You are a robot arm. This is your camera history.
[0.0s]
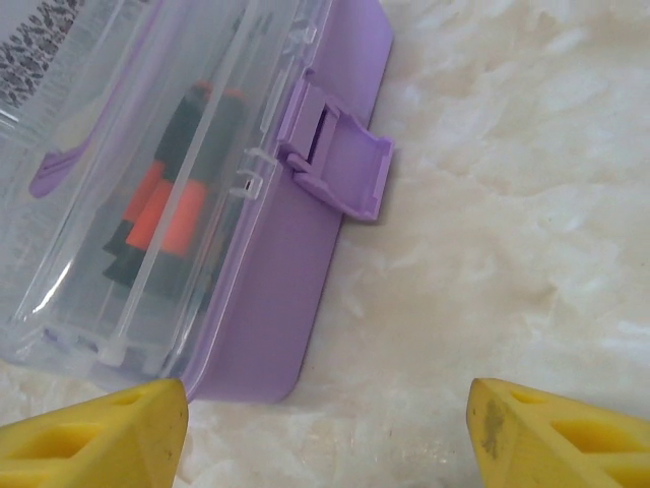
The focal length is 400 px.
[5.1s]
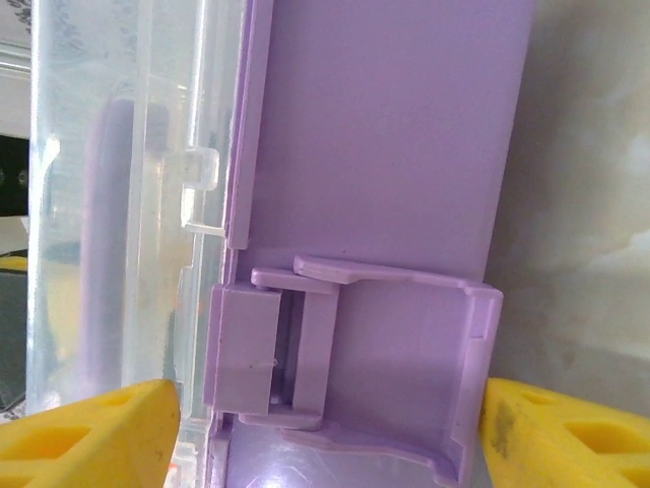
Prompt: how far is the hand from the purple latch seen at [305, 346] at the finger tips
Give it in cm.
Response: 1.8

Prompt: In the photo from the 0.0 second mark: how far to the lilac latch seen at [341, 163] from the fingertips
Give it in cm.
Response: 13.5

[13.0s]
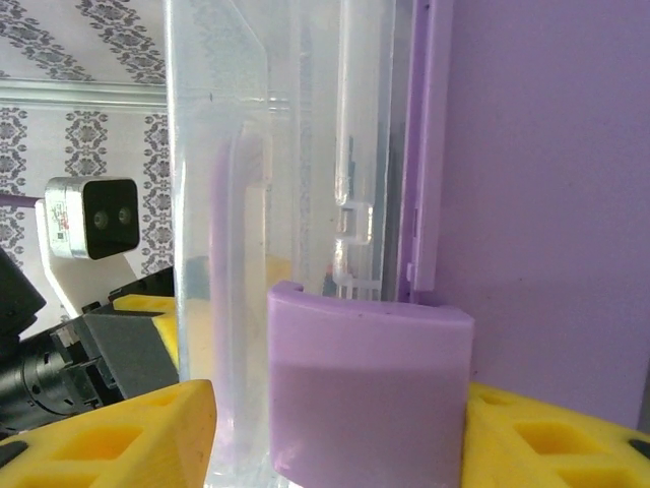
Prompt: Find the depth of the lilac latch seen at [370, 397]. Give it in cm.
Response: 8.0

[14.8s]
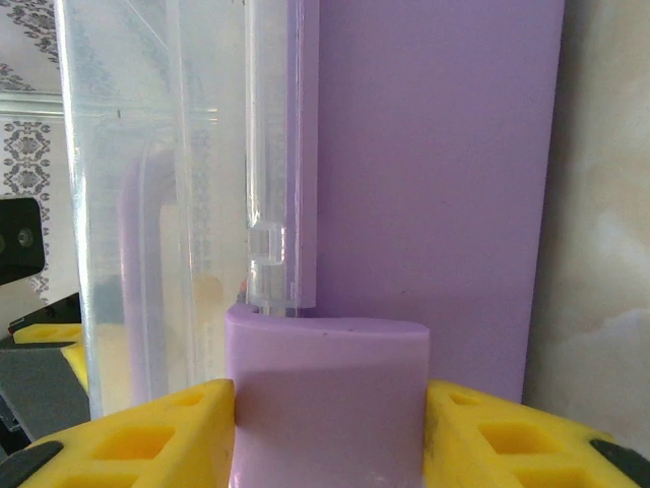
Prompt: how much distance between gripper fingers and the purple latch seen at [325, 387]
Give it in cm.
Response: 0.9

